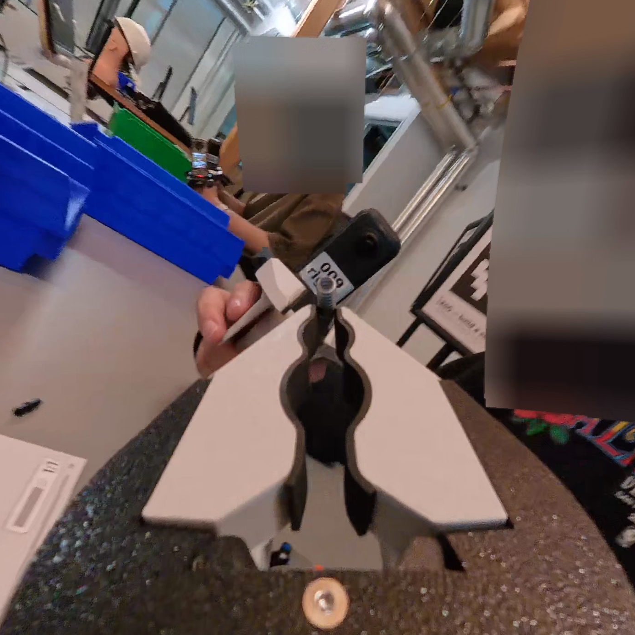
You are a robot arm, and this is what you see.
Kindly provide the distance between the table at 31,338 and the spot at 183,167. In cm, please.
About 133.1 cm.
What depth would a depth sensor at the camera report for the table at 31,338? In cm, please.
Depth: 28.1 cm.
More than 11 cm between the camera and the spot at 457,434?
nope
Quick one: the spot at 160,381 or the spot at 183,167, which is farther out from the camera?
The spot at 183,167 is farther.
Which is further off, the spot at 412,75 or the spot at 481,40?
The farther one is the spot at 412,75.
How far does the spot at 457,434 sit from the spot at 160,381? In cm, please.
Roughly 30.9 cm in a straight line.
